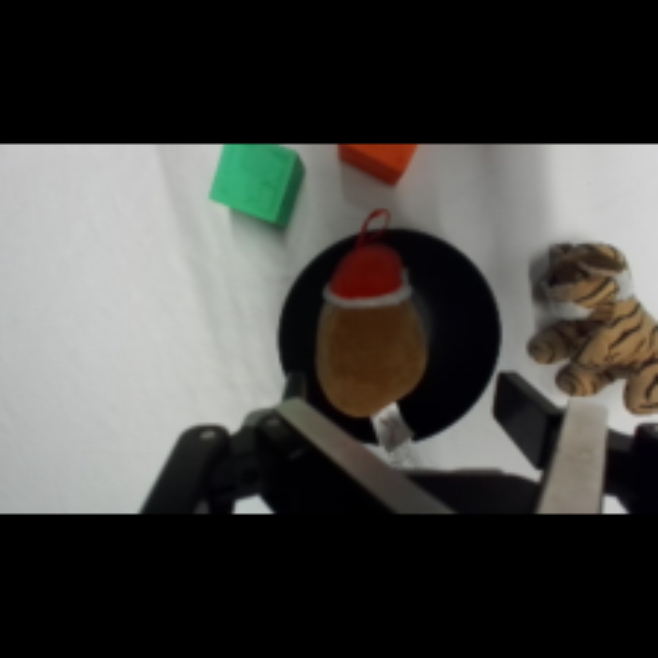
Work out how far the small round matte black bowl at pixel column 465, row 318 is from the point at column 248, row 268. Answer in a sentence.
The small round matte black bowl at pixel column 465, row 318 and the point at column 248, row 268 sit about 8.0 in from each other.
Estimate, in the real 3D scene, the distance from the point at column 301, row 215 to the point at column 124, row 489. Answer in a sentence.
A string stretched from the point at column 301, row 215 to the point at column 124, row 489 would measure 13.7 in.
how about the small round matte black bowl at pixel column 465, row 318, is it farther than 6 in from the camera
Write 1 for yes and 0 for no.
1
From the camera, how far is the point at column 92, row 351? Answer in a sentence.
Judging by eye, the point at column 92, row 351 is 14.2 in from the camera.
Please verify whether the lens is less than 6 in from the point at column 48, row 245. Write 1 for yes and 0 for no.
0
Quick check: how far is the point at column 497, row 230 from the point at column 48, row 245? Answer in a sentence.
The estimated distance from the point at column 48, row 245 to the point at column 497, row 230 is 16.6 in.
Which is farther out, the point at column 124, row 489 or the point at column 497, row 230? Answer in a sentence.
Between the point at column 124, row 489 and the point at column 497, row 230, the greater distance from the camera belongs to the point at column 124, row 489.
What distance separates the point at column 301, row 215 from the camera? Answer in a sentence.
Seen from the camera, the point at column 301, row 215 lies at a depth of 12.8 in.
